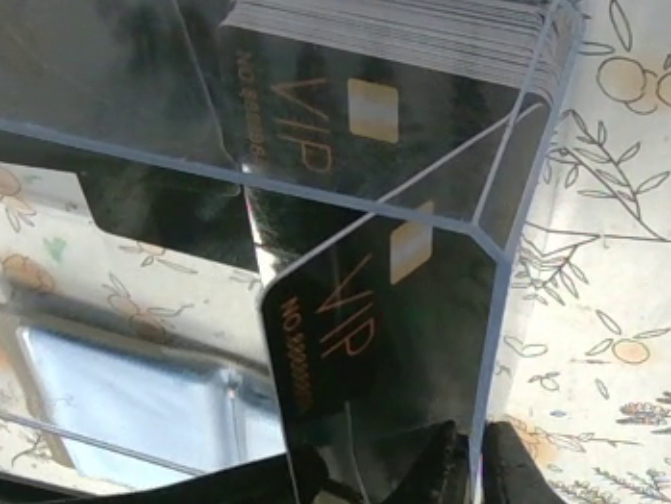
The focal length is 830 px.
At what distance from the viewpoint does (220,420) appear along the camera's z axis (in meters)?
0.28

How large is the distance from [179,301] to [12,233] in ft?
0.17

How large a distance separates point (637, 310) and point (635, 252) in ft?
0.06

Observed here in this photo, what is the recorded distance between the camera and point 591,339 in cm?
20.0

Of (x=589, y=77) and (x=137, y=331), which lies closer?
(x=589, y=77)

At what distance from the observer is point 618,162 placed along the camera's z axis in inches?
6.34

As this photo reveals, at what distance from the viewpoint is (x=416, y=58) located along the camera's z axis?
13.9 cm

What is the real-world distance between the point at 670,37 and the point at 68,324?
0.710 feet

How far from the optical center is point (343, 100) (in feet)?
0.47

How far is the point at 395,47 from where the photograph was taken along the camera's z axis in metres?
0.14

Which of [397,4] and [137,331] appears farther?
[137,331]

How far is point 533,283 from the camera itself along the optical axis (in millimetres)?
195

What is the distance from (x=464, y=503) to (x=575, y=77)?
0.281 ft

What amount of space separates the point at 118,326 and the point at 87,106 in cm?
9.1

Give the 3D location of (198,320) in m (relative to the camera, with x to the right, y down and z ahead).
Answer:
(-0.040, 0.021, 0.259)

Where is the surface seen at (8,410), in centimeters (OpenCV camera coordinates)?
(-13.1, 6.6, 36.2)

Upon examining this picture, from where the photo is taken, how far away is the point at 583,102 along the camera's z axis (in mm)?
155

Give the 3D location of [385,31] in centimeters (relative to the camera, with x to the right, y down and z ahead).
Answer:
(0.9, -3.6, 14.2)

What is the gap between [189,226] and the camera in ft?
0.73

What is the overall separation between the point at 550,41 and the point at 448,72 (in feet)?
0.07
